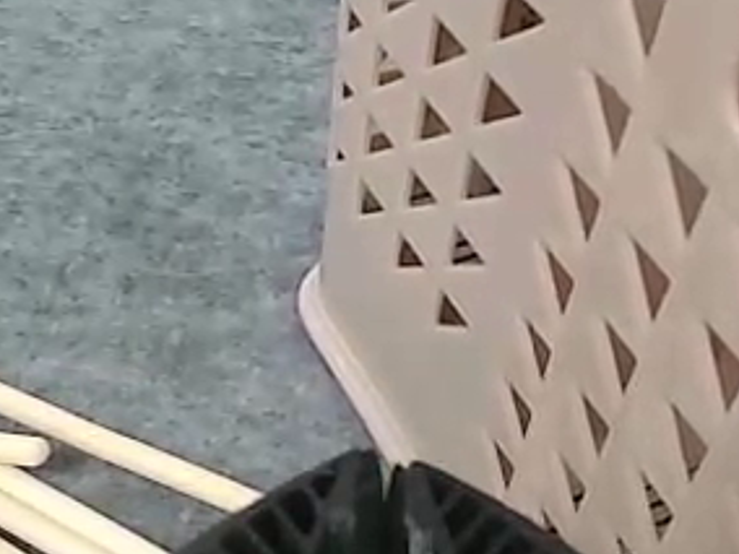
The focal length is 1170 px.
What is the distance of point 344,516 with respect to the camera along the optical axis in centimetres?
12.2

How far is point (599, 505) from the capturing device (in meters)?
0.18

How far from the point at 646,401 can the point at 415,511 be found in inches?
1.90

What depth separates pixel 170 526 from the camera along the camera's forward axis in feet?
0.74

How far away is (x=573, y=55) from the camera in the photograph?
151 mm

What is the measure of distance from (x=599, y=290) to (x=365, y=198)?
7.3cm

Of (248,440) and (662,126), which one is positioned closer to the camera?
(662,126)

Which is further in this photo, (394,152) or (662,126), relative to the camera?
(394,152)

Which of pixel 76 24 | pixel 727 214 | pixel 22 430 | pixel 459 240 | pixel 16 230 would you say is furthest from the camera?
pixel 76 24

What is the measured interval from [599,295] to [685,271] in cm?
2.0

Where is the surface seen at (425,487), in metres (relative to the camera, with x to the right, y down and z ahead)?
(0.006, 0.023, 0.128)

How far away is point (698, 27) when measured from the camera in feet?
0.42

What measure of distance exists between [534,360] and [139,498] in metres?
0.09

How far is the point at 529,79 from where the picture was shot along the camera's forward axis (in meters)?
0.16

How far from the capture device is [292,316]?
0.27 meters

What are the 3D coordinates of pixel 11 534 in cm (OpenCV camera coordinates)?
(-6.4, 4.6, 21.8)

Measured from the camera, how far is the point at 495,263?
0.18 meters

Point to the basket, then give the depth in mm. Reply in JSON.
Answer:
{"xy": [659, 149], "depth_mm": 140}
